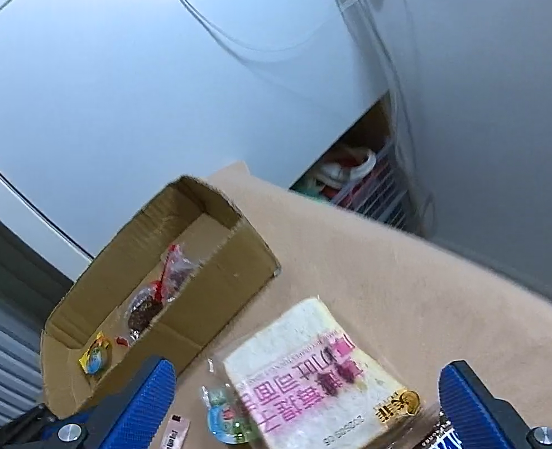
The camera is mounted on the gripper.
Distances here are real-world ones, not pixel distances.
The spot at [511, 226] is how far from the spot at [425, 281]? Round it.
0.62 m

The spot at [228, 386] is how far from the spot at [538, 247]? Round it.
0.74 m

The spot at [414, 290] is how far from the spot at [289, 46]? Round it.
0.46 m

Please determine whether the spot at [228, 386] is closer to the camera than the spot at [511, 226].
yes

